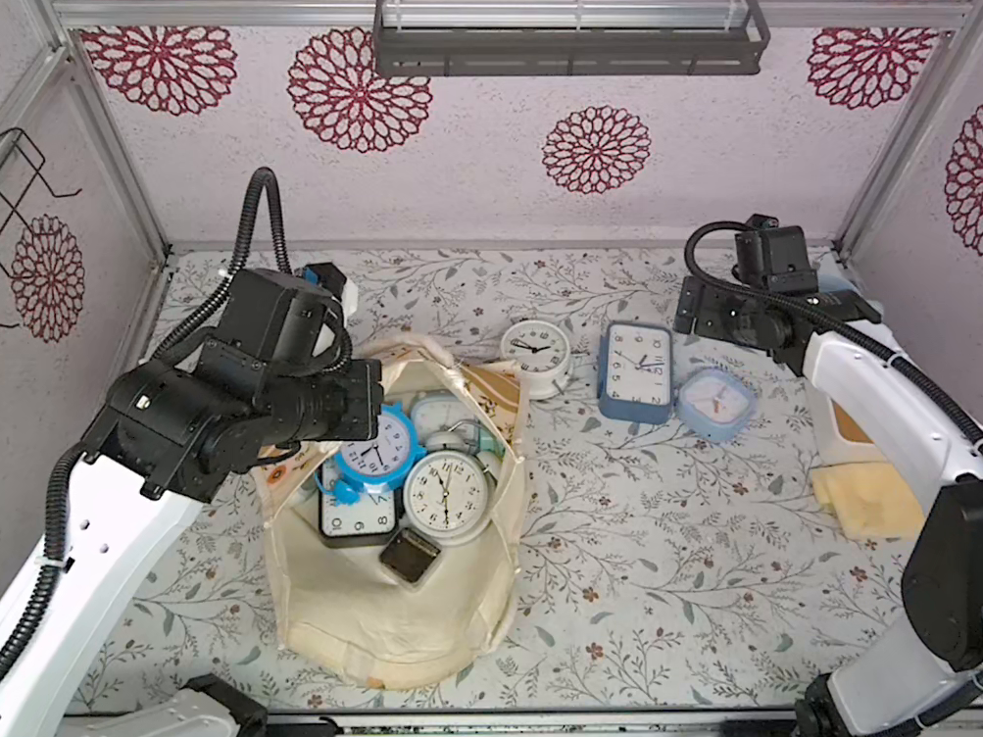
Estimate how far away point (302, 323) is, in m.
0.496
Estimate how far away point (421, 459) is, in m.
0.895
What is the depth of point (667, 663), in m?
0.821
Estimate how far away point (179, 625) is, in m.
0.846
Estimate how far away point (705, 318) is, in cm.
81.8
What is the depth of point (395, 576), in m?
0.862
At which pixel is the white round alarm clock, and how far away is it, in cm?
(539, 349), 104.4 cm
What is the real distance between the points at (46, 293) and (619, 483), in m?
0.800
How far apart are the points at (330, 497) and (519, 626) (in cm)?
27.0
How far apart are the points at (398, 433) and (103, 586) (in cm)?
52.1
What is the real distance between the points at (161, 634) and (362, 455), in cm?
30.3
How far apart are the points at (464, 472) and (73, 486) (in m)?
0.531
